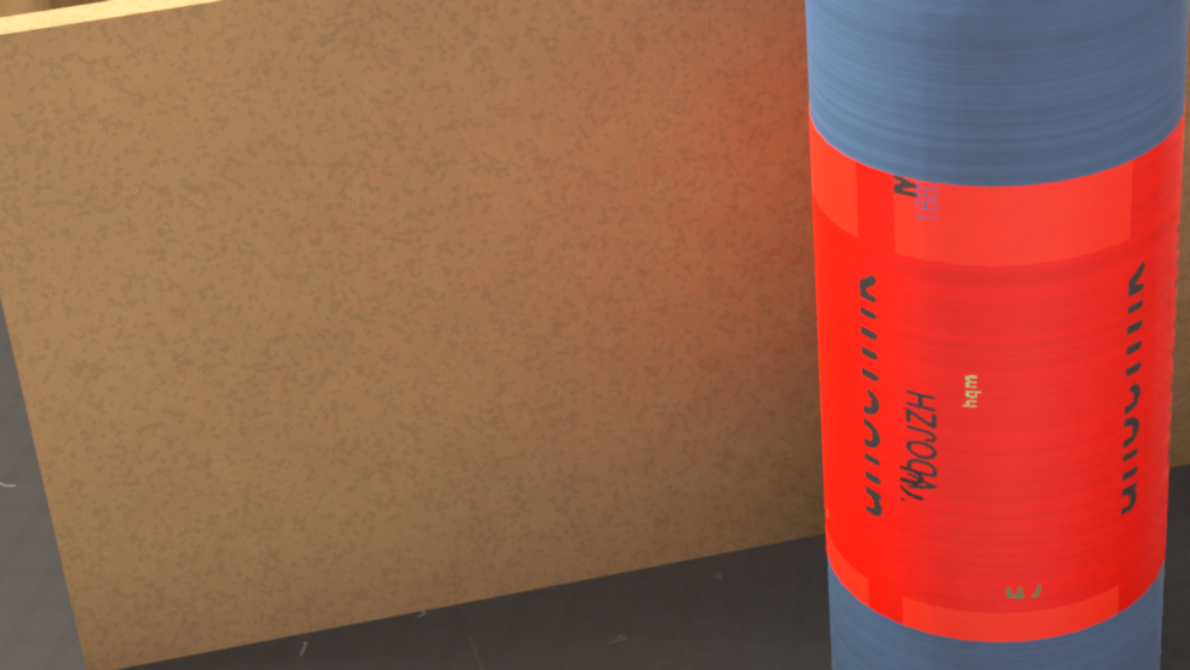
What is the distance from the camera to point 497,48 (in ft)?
1.85

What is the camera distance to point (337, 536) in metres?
0.62

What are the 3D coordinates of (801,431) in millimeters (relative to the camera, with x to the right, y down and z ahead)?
(52, 24, 632)

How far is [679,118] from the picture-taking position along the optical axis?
1.910 feet

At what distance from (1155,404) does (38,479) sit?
323 mm

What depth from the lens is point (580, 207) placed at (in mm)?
588

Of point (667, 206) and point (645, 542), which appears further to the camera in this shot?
point (645, 542)

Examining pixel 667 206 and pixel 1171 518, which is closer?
pixel 667 206

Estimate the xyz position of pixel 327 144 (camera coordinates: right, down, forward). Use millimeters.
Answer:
(-60, -43, 567)

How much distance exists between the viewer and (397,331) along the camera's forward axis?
0.59 m

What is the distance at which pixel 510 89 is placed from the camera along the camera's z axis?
0.57 metres

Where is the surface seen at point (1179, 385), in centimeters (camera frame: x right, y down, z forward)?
(15.0, 1.3, 65.0)

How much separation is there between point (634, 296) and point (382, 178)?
0.229ft

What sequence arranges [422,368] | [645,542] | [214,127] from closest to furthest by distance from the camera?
[214,127] → [422,368] → [645,542]

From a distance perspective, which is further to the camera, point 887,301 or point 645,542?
point 645,542

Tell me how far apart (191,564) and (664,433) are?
12.0 cm

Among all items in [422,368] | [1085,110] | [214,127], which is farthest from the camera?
[422,368]

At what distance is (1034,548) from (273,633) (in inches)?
7.91

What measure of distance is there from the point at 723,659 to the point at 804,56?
146 millimetres

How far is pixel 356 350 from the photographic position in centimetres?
59.4

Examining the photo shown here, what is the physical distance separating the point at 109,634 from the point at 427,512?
0.08m

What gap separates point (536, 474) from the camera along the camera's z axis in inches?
24.49

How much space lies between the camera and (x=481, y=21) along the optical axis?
560 millimetres
